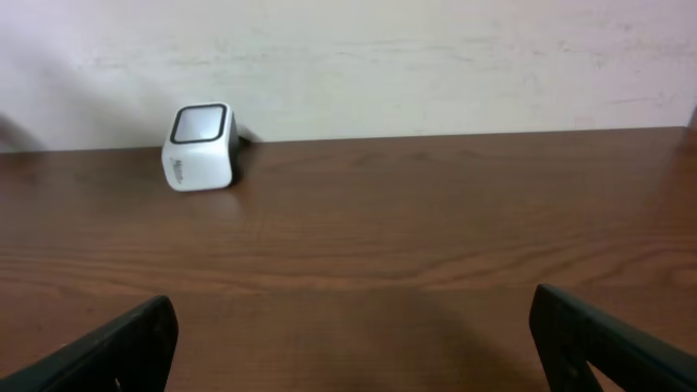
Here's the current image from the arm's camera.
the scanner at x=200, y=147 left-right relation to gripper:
left
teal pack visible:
nope
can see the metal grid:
nope
